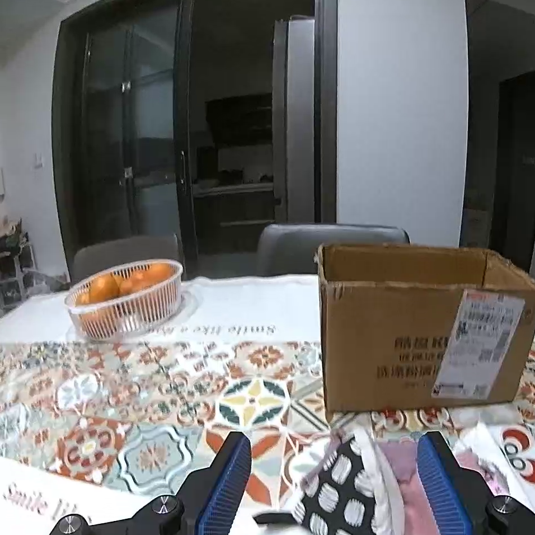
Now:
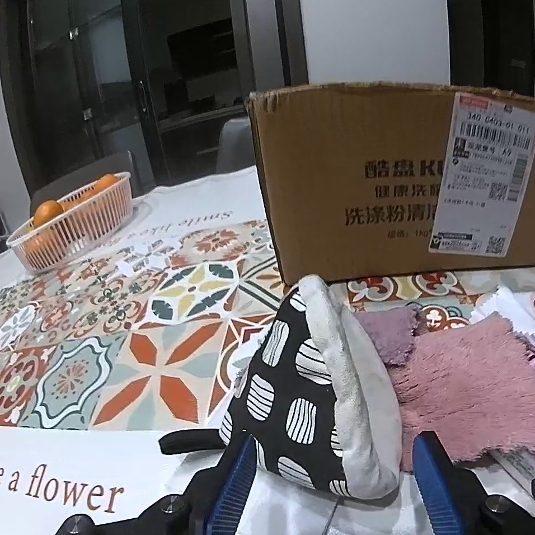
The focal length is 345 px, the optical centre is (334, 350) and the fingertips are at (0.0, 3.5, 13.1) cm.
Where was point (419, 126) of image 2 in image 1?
[435, 314]
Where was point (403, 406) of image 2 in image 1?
[406, 506]
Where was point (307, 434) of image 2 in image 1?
[357, 520]
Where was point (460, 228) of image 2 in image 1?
[455, 380]
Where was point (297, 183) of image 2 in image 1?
[348, 349]
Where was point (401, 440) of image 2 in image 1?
[404, 525]
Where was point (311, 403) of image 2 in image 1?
[361, 504]
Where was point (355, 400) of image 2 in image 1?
[386, 505]
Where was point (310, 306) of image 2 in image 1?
[364, 452]
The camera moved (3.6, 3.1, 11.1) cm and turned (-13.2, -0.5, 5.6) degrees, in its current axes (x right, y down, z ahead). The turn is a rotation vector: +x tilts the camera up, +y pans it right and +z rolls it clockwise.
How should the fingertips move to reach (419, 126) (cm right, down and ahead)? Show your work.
Match in image 1: (435, 314)
Lens distortion: too large to triangulate
Estimated depth ≈ 18.0 cm
Right of the camera ≈ 5.4 cm
Down from the camera ≈ -14.2 cm
Offset = (right, down, depth) - fingertips = (5.4, -14.2, 18.0) - (0.0, 3.5, 13.1) = (5.4, -17.7, 4.9) cm
Between the fingers? no
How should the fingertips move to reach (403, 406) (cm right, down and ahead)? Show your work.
Match in image 1: (406, 506)
Lens distortion: too large to triangulate
Estimated depth ≈ 16.8 cm
Right of the camera ≈ 3.5 cm
Down from the camera ≈ 2.8 cm
Offset = (right, down, depth) - fingertips = (3.5, 2.8, 16.8) - (0.0, 3.5, 13.1) = (3.5, -0.7, 3.7) cm
Between the fingers? no
